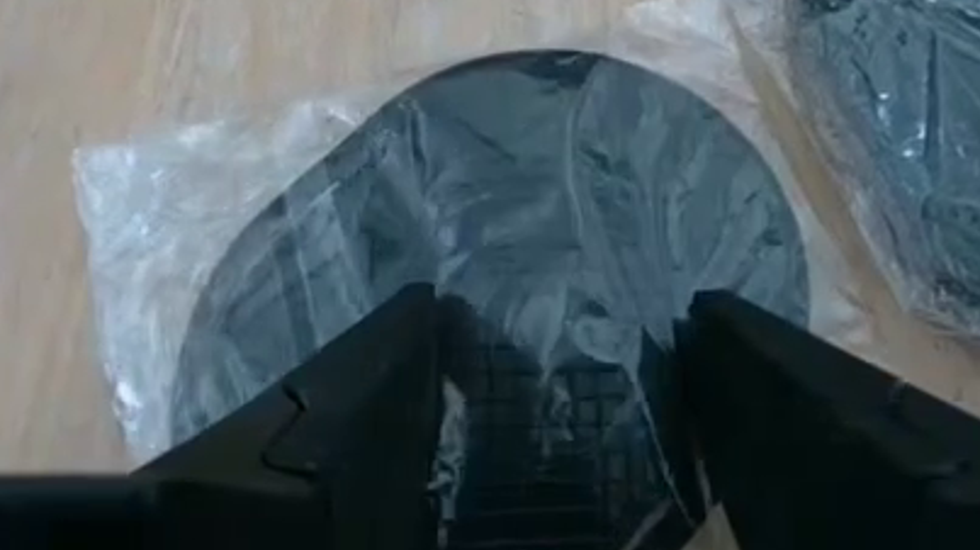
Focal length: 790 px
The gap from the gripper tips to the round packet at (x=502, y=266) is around 19 mm.
